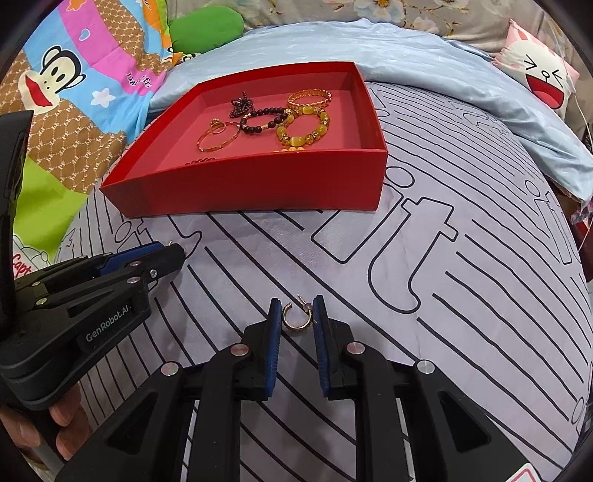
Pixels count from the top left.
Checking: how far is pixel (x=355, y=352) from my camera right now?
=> 2.8 inches.
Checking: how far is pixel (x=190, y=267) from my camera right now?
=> 5.9 inches.
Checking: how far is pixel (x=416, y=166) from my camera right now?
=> 6.7 inches.
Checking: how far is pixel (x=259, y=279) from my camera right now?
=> 5.5 inches.
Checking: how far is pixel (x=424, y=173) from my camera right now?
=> 6.4 inches.
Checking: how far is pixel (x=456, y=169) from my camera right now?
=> 6.4 inches.
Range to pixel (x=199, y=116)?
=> 11.2 inches.
